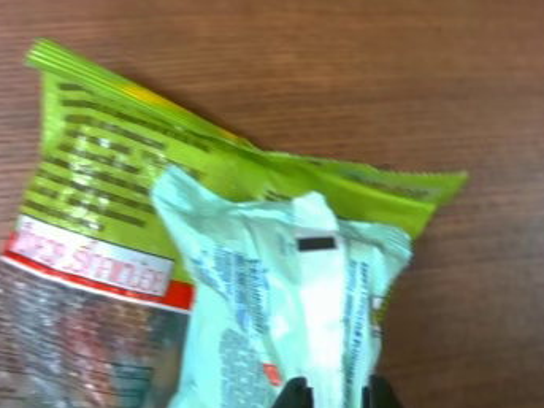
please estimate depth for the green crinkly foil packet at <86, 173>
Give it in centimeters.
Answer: 16.8 cm
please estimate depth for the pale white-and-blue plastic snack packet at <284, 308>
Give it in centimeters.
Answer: 11.9 cm
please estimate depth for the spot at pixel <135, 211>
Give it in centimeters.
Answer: 16.7 cm
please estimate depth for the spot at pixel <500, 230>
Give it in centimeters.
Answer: 20.8 cm
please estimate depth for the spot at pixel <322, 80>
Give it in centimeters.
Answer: 20.2 cm
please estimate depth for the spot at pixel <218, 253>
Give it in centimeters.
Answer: 12.9 cm
